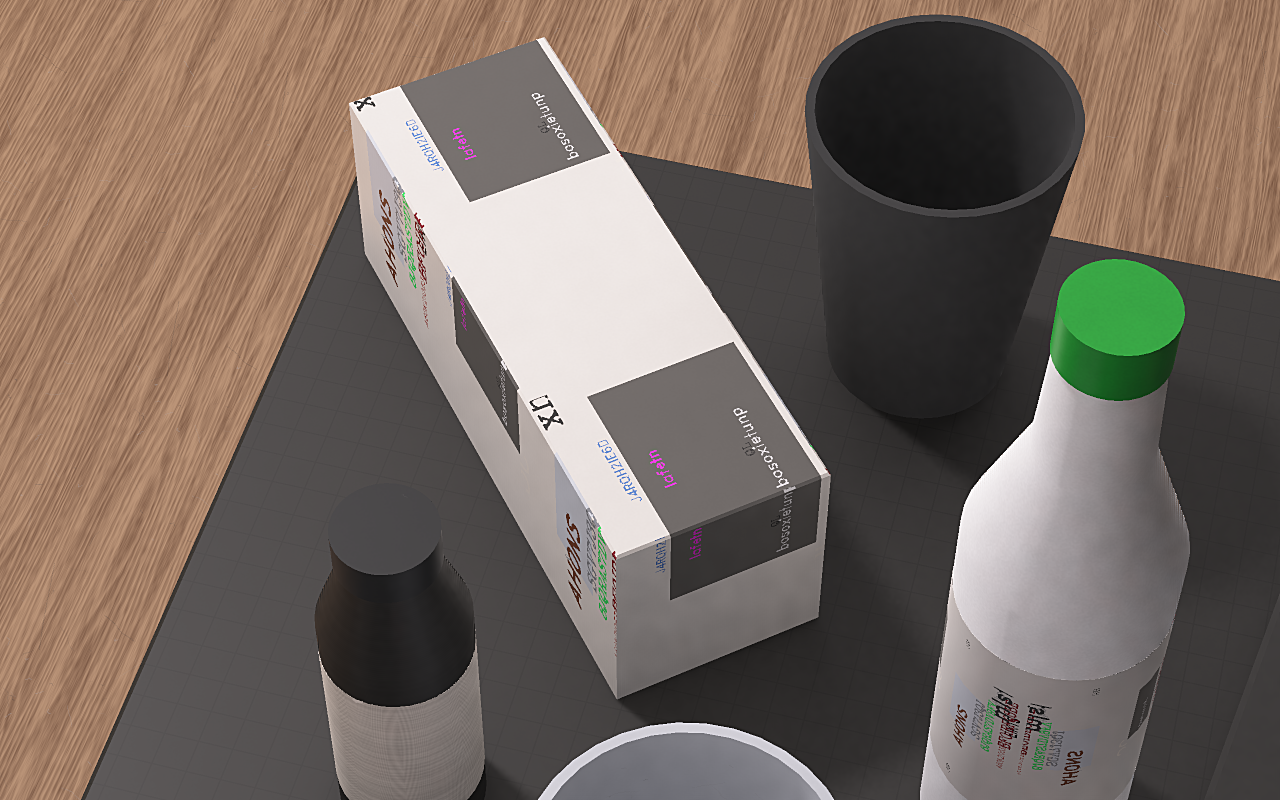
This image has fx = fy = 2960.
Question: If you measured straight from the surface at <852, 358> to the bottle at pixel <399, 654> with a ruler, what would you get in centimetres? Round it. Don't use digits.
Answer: Twenty-three centimetres.

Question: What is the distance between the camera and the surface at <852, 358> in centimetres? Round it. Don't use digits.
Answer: Ninety-six centimetres.

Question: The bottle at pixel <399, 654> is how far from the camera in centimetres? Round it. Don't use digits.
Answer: Eighty centimetres.

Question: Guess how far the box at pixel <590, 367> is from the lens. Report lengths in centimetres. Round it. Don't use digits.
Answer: Eighty-nine centimetres.

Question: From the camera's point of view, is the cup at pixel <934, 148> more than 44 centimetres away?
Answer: Yes.

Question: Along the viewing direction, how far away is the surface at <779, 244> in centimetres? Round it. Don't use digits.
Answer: One hundred two centimetres.

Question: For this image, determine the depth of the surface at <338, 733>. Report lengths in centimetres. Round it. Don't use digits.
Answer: Eighty-four centimetres.

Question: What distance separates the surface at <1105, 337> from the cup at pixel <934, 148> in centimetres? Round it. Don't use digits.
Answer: Twenty-eight centimetres.

